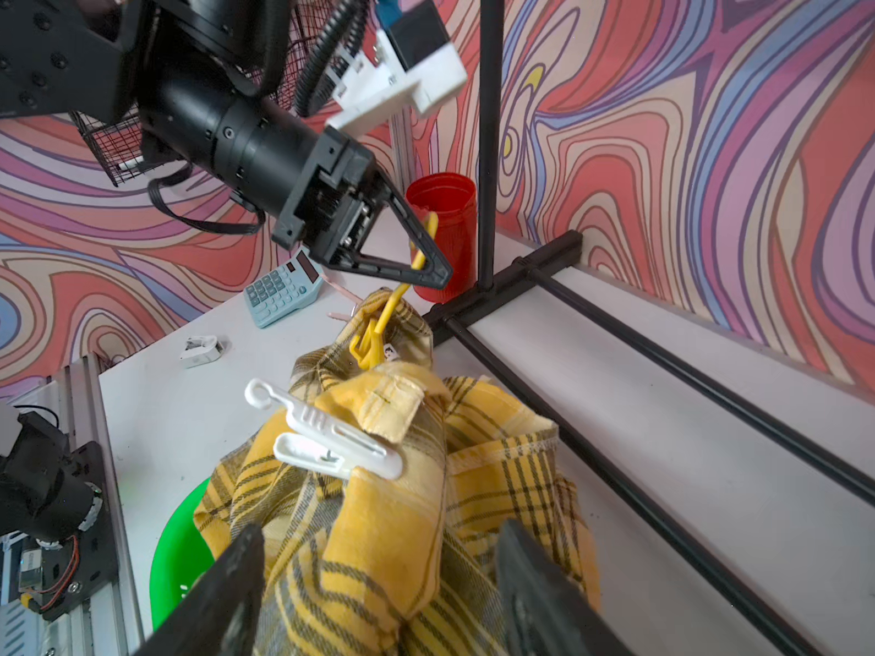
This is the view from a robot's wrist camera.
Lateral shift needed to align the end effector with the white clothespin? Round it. Left by 3 cm.
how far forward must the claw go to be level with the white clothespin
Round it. About 6 cm.
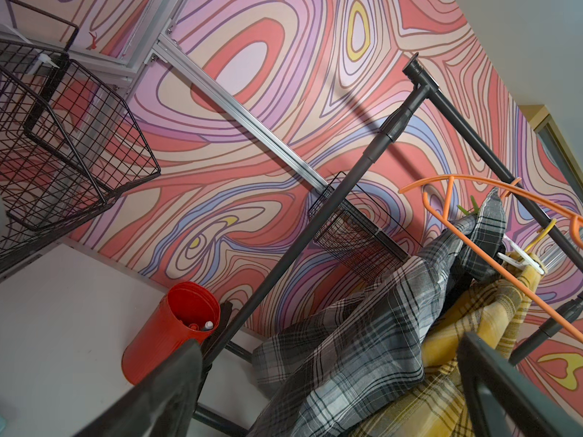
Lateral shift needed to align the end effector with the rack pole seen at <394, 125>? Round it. Right by 12 cm.
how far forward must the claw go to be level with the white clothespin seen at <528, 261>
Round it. About 25 cm.
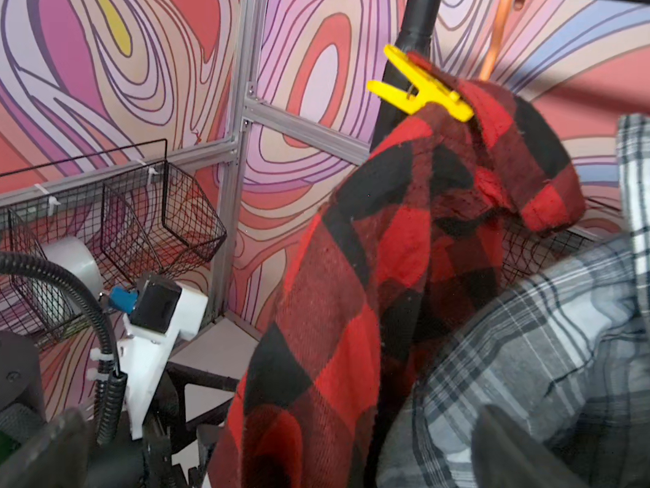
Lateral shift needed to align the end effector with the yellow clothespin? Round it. Right by 7 cm.
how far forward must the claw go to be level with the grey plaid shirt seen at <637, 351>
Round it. About 8 cm.
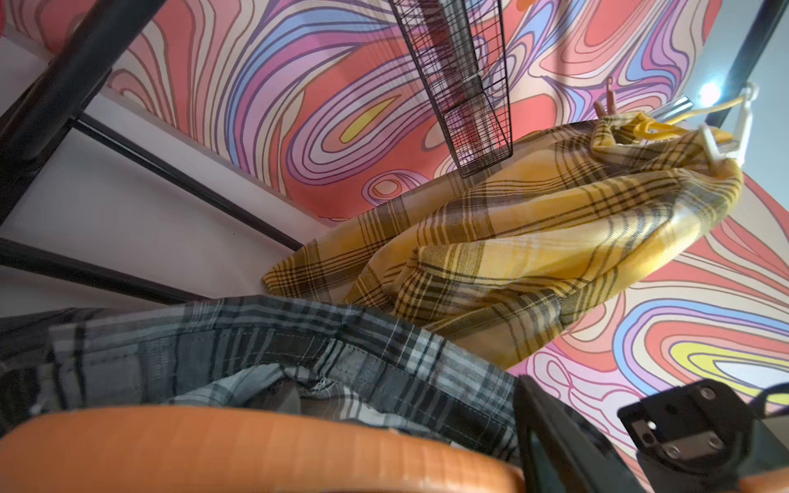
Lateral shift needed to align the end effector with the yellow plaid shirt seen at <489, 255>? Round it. Right by 9 cm.
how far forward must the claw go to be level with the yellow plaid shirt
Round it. About 16 cm.
